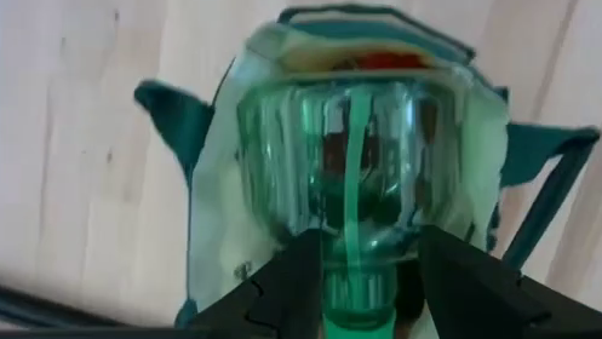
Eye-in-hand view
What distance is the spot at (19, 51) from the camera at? 331 mm
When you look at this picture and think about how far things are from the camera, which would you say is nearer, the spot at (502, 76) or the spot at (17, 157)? the spot at (502, 76)
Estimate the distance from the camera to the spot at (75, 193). 344 mm
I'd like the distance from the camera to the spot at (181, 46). 303 mm
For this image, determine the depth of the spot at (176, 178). 323 mm
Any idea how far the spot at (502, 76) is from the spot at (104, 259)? 350 mm
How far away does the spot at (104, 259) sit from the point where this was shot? 350 mm
